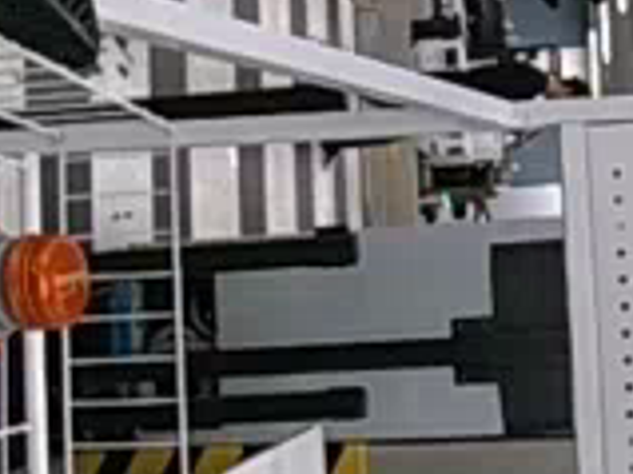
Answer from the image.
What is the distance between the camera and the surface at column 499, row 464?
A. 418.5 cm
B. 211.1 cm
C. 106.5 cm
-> B
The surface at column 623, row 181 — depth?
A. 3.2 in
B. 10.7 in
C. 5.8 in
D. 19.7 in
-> D
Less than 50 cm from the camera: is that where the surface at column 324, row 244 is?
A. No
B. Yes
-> A
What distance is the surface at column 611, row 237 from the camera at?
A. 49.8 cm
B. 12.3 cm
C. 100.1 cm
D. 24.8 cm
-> A
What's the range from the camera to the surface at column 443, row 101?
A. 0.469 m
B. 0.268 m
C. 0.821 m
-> A
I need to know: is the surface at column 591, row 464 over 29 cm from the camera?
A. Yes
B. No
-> A
